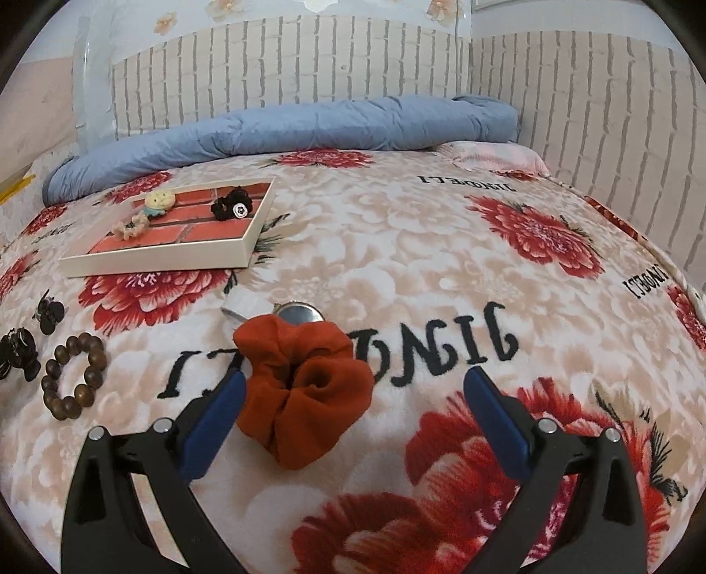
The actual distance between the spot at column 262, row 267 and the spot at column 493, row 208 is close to 16.5 inches.
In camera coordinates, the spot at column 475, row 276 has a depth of 10.6 inches.
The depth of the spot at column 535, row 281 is 10.6 inches.
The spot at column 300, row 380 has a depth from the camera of 5.1 inches.
